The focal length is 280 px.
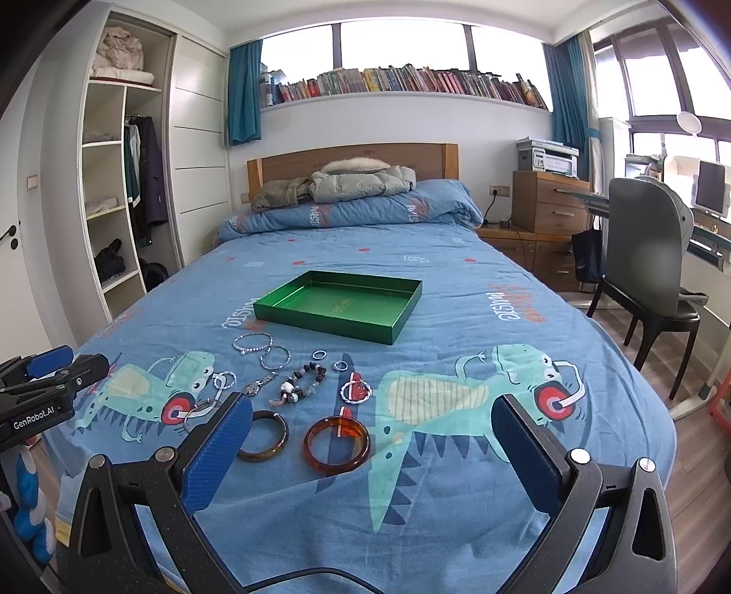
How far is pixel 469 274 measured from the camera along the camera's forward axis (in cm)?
75.4

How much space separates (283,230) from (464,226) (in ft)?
3.484

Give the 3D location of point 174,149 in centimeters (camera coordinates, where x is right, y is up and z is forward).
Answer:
(-122.8, 100.8, 120.2)

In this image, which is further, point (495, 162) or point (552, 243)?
point (495, 162)

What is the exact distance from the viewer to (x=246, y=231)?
151.1 cm

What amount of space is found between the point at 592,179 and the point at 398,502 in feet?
7.527

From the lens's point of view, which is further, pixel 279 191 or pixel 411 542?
pixel 279 191

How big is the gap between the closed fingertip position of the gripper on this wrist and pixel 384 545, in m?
0.192

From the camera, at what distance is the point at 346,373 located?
0.397 meters

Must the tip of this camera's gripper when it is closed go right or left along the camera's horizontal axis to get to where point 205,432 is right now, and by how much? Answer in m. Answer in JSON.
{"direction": "left", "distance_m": 0.055}

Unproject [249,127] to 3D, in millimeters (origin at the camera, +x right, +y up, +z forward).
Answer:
(-921, 1384, 1633)

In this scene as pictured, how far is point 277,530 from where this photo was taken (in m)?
0.203

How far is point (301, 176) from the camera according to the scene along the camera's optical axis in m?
1.848

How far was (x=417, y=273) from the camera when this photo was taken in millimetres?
773

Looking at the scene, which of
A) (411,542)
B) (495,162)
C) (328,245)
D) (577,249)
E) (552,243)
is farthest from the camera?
(495,162)

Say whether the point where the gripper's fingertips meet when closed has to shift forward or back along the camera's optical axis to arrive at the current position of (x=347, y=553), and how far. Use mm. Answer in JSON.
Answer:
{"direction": "forward", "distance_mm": 58}

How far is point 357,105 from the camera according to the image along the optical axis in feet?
5.416

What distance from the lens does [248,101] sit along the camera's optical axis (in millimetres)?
1557

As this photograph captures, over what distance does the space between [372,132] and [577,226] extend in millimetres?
1624

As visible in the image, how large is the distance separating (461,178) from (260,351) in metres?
1.942

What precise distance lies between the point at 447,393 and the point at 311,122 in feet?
6.908

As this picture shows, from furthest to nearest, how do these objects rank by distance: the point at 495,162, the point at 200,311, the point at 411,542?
the point at 495,162 > the point at 200,311 > the point at 411,542

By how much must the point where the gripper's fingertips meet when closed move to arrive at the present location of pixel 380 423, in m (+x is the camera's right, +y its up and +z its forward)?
(0.008, -0.097, 0.189)

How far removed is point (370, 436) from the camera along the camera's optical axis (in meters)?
0.301

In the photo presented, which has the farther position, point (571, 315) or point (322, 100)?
point (322, 100)

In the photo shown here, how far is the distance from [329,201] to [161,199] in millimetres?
1054

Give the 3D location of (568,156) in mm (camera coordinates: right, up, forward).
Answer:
(1394, 1107, 1417)
